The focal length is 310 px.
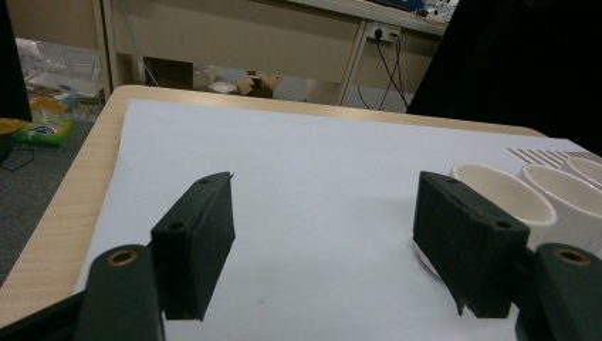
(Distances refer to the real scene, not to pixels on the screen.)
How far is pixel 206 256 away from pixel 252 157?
0.731 ft

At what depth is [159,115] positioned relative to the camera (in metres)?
0.322

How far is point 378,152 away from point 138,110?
267 millimetres

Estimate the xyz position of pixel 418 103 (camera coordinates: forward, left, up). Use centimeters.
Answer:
(160.2, -61.4, 35.3)

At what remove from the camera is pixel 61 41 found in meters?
1.313

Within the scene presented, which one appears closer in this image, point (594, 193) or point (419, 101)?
point (594, 193)

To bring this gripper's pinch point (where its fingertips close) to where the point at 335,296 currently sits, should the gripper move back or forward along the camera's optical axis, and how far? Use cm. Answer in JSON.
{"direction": "forward", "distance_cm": 7.5}

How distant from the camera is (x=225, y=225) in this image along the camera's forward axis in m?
0.092

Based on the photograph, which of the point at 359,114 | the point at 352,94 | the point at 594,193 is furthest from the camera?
the point at 352,94

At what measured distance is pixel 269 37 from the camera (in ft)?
4.904

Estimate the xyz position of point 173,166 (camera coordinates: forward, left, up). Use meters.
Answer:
(0.259, 0.107, 0.003)

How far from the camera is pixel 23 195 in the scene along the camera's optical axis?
1.043 meters

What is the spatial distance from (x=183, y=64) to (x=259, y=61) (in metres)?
0.444

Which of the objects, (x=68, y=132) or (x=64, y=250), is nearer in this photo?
(x=64, y=250)

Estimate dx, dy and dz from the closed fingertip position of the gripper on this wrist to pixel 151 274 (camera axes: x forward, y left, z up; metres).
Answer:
(-0.055, 0.038, -0.012)

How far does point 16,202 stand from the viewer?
1.015 meters

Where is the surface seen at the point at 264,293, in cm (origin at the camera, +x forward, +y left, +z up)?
(18.1, 2.1, -7.2)

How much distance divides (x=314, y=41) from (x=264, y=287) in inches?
61.20

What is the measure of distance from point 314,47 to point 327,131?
4.374 ft

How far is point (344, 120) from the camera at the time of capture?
0.413 m

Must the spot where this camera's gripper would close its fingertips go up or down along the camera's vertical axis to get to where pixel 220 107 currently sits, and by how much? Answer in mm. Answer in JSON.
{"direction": "up", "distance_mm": 83}

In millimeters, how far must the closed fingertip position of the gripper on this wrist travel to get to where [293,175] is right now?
172

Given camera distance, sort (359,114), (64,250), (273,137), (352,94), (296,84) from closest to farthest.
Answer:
1. (64,250)
2. (273,137)
3. (359,114)
4. (352,94)
5. (296,84)

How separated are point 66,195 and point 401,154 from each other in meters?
0.331

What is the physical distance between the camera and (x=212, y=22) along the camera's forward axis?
1398 mm

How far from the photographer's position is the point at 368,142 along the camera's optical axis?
0.373 m

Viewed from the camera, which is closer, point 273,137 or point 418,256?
point 418,256
